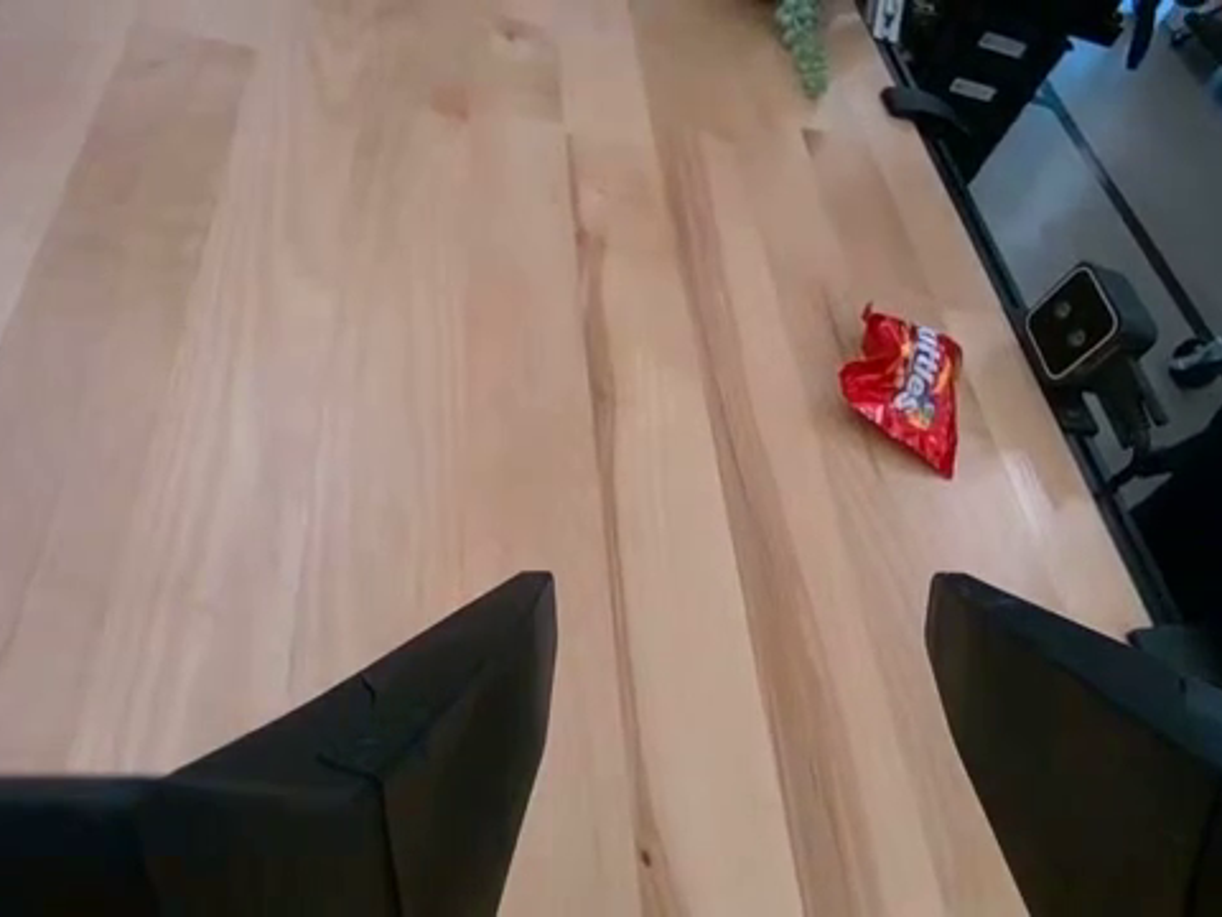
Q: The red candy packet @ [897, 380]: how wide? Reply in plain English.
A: To grasp the red candy packet @ [897, 380], the gripper must open about 5.4 centimeters.
